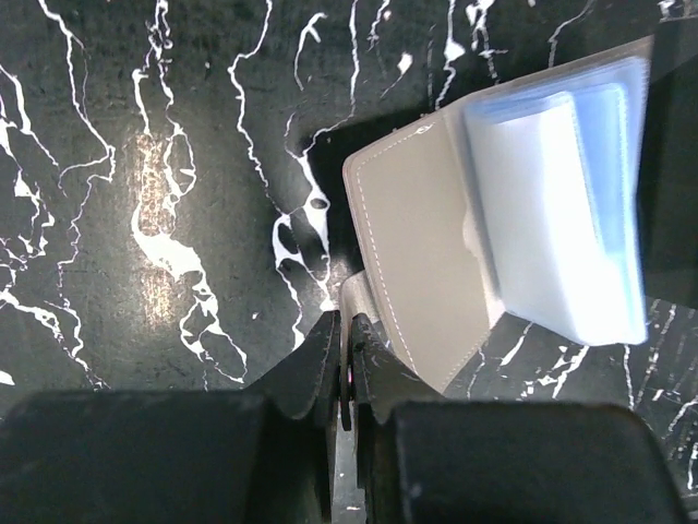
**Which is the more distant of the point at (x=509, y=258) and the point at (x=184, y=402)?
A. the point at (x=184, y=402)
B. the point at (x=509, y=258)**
B. the point at (x=509, y=258)

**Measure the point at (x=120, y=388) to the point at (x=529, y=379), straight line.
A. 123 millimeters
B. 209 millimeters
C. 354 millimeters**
B. 209 millimeters

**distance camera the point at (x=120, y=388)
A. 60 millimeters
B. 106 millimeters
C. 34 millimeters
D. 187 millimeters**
D. 187 millimeters

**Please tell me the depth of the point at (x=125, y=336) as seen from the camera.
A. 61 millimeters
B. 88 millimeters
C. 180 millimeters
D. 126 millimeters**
C. 180 millimeters

